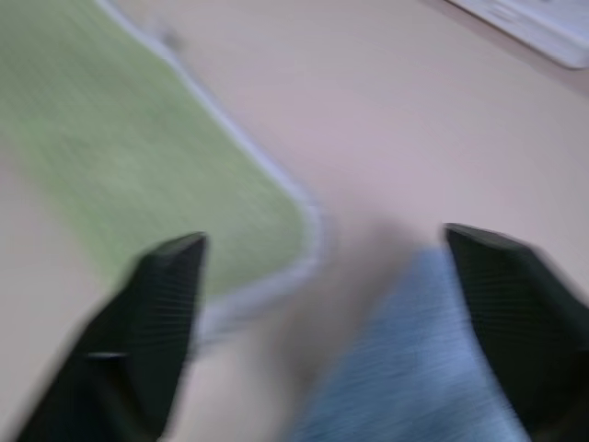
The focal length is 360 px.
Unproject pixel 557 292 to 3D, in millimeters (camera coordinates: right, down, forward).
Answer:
(49, 13, 65)

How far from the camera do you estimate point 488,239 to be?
86mm

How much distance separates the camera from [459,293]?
0.096 metres

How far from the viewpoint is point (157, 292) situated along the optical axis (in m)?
0.070

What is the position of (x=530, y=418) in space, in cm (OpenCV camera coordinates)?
(4.6, 3.8, 6.8)

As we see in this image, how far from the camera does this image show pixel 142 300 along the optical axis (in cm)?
6.6

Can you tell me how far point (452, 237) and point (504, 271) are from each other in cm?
2.6

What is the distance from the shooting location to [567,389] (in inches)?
2.41

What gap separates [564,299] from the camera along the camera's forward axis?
6.4cm

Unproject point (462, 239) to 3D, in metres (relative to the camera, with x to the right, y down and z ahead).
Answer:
(0.045, 0.005, 0.095)

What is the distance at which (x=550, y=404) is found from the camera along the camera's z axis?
0.210 ft

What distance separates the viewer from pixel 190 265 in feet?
0.294

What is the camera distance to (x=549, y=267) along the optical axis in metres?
0.070
